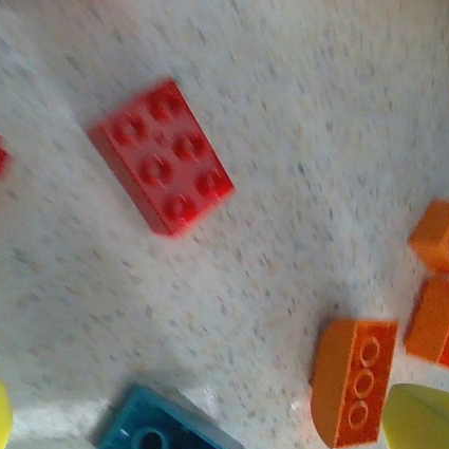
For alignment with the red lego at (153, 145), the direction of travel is left.
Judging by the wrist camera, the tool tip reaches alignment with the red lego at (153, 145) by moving up.
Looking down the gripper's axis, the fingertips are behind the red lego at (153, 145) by 7.4 cm.
